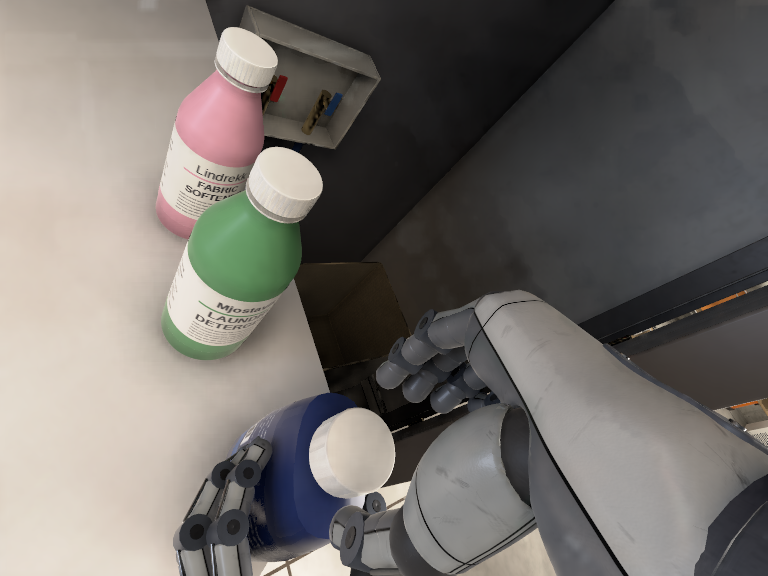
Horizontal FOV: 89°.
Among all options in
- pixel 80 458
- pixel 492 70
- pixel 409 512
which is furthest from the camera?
pixel 492 70

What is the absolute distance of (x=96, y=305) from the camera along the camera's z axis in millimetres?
312

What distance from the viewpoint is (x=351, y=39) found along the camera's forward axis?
769mm

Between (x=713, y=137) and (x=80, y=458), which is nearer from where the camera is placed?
(x=80, y=458)

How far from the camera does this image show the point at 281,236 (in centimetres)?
23.5

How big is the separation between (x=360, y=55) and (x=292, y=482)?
32.16 inches

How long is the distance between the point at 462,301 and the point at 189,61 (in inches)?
39.83

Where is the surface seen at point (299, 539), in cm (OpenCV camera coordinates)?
(-4.2, 12.6, 19.8)

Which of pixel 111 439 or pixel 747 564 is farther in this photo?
pixel 111 439

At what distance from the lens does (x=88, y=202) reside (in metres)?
0.348

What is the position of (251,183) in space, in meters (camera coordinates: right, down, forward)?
(-0.072, -0.057, 0.213)

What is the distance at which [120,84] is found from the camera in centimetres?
42.9

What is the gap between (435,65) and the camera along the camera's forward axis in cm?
90.0

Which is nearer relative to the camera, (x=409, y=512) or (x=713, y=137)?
(x=409, y=512)

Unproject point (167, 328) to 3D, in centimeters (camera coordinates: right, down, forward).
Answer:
(-17.3, 3.2, 31.5)

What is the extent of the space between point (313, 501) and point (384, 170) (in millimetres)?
1096

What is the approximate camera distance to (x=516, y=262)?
3.780ft

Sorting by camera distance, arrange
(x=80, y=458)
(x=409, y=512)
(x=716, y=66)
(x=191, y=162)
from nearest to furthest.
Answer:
1. (x=409, y=512)
2. (x=80, y=458)
3. (x=191, y=162)
4. (x=716, y=66)

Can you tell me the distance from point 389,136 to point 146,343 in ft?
2.930

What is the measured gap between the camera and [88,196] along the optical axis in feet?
1.150

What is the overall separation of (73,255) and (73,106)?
172mm

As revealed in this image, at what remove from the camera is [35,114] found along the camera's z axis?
0.360m

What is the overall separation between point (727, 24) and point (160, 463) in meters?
1.164
